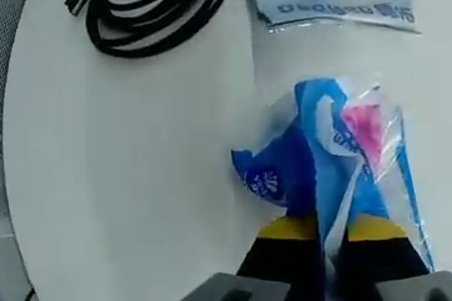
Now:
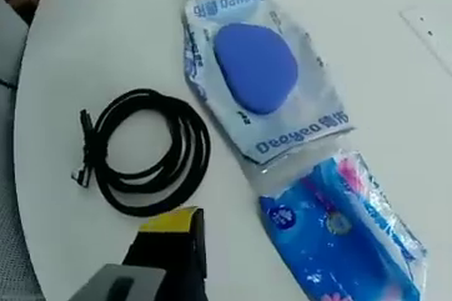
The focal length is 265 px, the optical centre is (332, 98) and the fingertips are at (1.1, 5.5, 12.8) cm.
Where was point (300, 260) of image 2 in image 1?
[260, 166]
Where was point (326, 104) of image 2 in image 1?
out of view
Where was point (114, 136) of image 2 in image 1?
out of view
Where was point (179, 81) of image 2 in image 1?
out of view
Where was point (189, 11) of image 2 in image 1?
out of view
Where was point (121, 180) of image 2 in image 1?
[111, 11]
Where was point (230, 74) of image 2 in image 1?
out of view
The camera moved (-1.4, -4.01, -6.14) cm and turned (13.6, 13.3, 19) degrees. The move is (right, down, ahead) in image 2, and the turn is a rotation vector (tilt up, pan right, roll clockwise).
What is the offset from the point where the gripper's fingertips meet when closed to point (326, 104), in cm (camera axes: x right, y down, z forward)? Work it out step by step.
Match in image 1: out of view, so can't triangulate
Depth by eye ≈ 25.1 cm
Right of the camera = (x − centre x) × depth / focal length = (326 − 332) × 25.1 / 265 = -0.6 cm
Down from the camera = (y − centre y) × depth / focal length = (104 − 98) × 25.1 / 265 = 0.6 cm
Offset = (right, down, depth) − fingertips = (-0.6, 0.6, 25.1) − (1.1, 5.5, 12.8) = (-1.7, -4.9, 12.3) cm
Between the fingers? no
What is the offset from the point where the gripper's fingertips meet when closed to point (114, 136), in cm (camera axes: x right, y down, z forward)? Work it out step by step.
Match in image 1: out of view, so can't triangulate
Depth by eye ≈ 17.1 cm
Right of the camera ≈ -18.9 cm
Down from the camera ≈ 3.3 cm
Offset = (right, down, depth) − fingertips = (-18.9, 3.3, 17.1) − (1.1, 5.5, 12.8) = (-20.0, -2.2, 4.3) cm
Between the fingers? no
